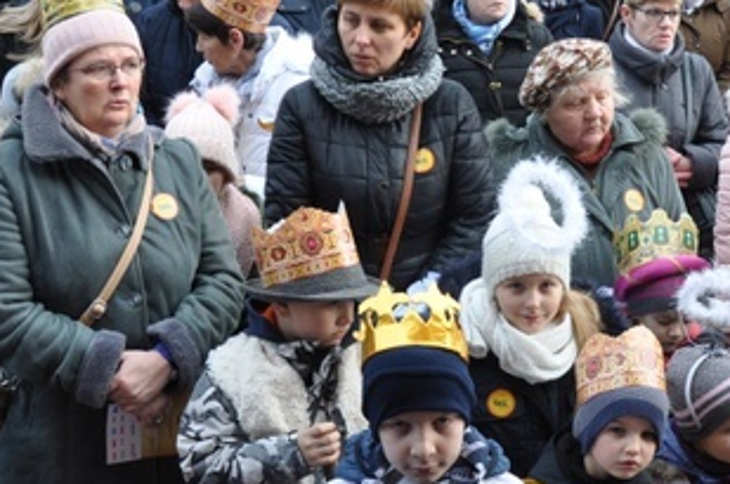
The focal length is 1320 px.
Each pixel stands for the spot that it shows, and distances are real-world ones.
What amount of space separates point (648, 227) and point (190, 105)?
186 cm

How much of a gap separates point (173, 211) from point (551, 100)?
150cm

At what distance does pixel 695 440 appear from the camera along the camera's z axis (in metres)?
3.89

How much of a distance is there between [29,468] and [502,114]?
306 cm

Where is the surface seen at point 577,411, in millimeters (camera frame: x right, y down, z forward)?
(602, 481, 3702)

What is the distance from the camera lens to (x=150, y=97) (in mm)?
6317

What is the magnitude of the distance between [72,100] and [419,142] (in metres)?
1.37

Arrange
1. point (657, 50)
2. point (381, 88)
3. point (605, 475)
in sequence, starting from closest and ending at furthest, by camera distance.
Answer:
point (605, 475), point (381, 88), point (657, 50)

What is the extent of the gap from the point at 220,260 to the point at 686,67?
281 cm

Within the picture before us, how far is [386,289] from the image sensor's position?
135 inches

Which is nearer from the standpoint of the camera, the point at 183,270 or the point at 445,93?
the point at 183,270

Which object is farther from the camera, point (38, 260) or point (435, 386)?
point (38, 260)

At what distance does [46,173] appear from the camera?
12.8ft

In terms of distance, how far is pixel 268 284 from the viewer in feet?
12.1

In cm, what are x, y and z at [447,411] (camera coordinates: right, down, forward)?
(20, 40, 313)

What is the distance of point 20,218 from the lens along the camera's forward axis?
12.6ft

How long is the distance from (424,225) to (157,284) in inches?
48.9

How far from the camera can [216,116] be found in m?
5.11

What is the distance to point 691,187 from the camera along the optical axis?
608cm

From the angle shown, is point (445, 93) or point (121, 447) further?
point (445, 93)

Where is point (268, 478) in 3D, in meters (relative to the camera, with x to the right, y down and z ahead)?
(-0.25, 0.61, 3.48)

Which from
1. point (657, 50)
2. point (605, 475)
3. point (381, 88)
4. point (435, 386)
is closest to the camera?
point (435, 386)

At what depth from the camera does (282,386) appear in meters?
3.65
